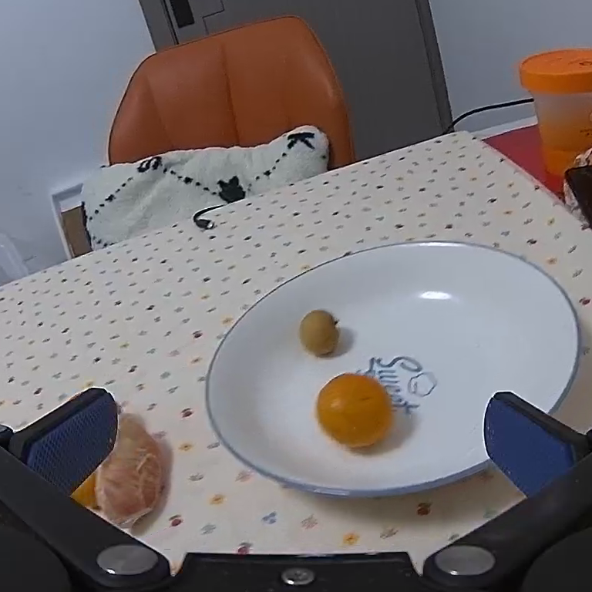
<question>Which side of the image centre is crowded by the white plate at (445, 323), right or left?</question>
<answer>right</answer>
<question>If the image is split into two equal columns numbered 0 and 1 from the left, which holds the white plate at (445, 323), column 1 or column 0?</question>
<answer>column 1</answer>
